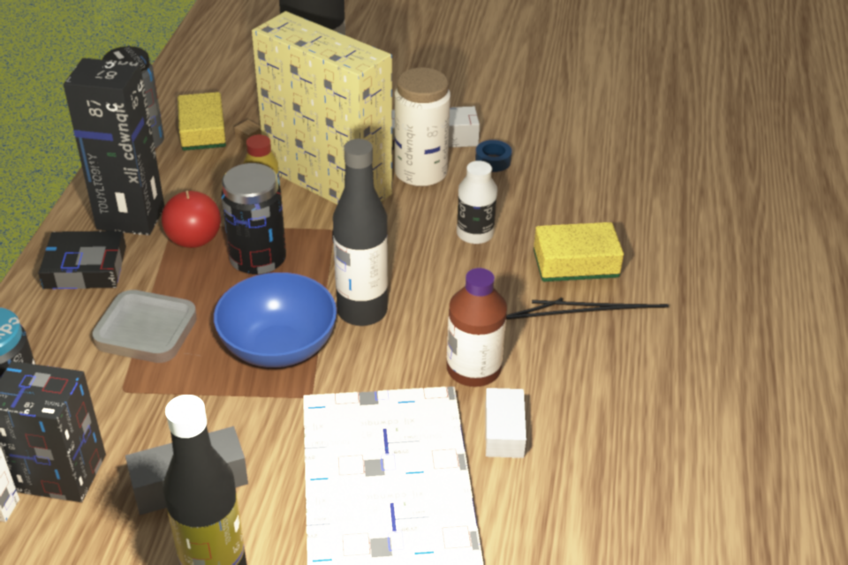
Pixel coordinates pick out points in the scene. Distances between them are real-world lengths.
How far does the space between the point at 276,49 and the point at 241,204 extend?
0.710 ft

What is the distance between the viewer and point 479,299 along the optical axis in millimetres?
1161

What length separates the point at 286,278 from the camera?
1.288 m

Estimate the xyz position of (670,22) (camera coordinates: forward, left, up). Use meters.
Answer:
(1.849, -0.408, 0.432)

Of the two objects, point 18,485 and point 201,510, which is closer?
point 201,510

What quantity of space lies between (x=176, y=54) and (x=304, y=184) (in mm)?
413

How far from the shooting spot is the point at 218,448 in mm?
1100

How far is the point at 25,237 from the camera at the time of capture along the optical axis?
7.952 feet

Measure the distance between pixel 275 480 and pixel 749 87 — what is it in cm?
99.9

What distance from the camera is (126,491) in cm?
111.2

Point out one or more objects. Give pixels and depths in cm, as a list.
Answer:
- tray [145,326]: 128.3 cm
- box [115,145]: 132.2 cm

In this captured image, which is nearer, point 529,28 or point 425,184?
point 425,184

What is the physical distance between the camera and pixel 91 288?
133.3cm

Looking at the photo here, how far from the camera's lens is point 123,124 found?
1.299 meters

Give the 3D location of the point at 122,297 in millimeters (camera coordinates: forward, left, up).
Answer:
(1301, 352, -17)

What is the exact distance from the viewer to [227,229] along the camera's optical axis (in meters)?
1.323

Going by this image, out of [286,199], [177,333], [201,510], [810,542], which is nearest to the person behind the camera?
[201,510]

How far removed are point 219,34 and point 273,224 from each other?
600 millimetres
